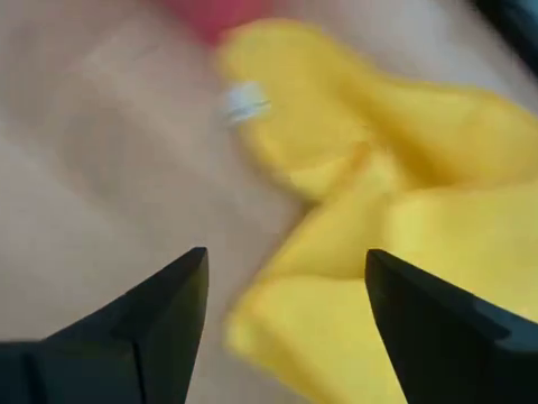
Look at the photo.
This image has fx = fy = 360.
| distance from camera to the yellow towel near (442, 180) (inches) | 8.1 |
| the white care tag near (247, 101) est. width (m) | 0.024 |
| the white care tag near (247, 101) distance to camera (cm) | 21.0 |
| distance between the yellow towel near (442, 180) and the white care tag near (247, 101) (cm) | 12.0 |
